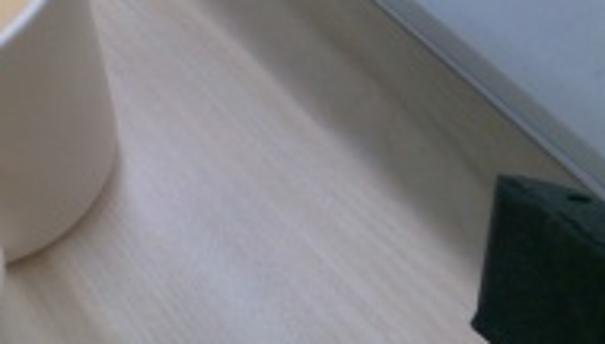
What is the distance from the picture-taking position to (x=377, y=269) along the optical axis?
0.208m

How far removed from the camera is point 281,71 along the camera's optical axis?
9.35 inches

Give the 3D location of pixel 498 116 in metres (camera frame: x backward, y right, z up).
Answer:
(-0.240, 0.061, 0.018)

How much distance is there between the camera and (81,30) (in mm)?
150

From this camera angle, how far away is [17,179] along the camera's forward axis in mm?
154

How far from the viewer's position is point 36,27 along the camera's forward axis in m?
0.127

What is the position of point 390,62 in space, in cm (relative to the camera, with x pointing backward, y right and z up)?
(-24.5, 2.8, 3.7)

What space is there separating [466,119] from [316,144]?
50mm

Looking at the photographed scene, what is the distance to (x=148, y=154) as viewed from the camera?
0.705ft

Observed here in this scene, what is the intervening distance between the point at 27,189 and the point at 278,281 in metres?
0.077

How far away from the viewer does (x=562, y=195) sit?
96 mm

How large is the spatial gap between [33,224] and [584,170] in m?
0.162

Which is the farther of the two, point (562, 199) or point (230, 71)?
point (230, 71)

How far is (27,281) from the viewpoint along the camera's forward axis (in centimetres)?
18.9

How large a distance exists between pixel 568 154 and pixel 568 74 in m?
0.025

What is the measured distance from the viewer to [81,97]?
0.161 m

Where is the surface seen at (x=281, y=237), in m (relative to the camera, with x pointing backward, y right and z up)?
(-0.208, -0.007, -0.019)

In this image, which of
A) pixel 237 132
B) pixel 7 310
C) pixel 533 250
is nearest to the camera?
pixel 533 250

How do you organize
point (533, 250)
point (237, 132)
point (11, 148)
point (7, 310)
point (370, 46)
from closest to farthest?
point (533, 250) → point (11, 148) → point (7, 310) → point (237, 132) → point (370, 46)

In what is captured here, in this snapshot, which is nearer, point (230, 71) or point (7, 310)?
point (7, 310)

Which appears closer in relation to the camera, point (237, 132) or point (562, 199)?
point (562, 199)

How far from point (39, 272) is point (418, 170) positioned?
120mm
